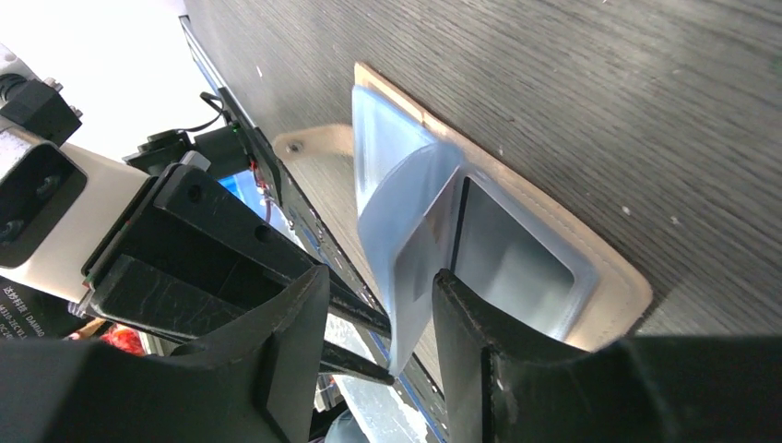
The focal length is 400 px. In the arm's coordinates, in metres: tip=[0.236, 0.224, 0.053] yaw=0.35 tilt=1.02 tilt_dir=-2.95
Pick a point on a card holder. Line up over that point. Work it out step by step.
Card holder: at (515, 269)
Going straight down, the gripper lands at: (424, 252)
Offset right in the image ≈ 0.027 m
Offset up in the image ≈ 0.005 m, after correcting for the viewing angle (in raw pixels, the point is below the landing spot)
Image right, in the arm's axes = (cos(yaw), sin(yaw)) = (cos(0.35), sin(0.35)) = (0.939, 0.343)
Image up, in the arm's axes = (-sin(yaw), cos(yaw)) = (-0.343, 0.939)
Move = offset right × image right + offset up × image up = 0.027 × (0.939, 0.343) + 0.005 × (-0.343, 0.939) = (0.024, 0.014) m
Target = tip + move = (0.236, 0.224) + (0.024, 0.014) = (0.260, 0.238) m
Length of the move = √(0.024² + 0.014²) = 0.028 m
Already lined up (within 0.02 m)? 0.028 ≥ 0.02, so no
